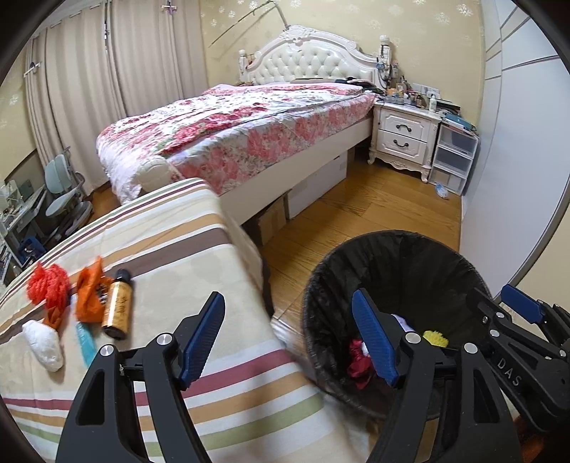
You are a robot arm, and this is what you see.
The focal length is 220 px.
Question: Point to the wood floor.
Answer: (356, 220)

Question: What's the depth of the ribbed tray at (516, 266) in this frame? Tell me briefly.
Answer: I can't see the ribbed tray here.

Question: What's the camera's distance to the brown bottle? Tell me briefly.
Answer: Close to 142mm.

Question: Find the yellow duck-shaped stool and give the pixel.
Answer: The camera can't see the yellow duck-shaped stool from here.

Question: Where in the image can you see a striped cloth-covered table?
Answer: (185, 249)

